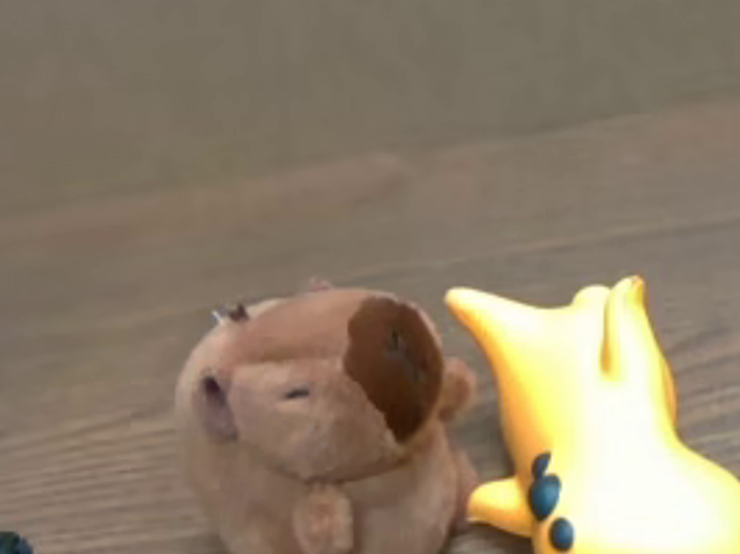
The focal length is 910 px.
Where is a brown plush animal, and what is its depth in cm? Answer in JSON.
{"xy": [324, 393], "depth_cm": 24.5}
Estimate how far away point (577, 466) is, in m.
0.252
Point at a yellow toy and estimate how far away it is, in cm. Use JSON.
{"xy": [638, 519], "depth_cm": 23.6}
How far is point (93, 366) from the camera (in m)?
0.446
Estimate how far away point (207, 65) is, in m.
0.579
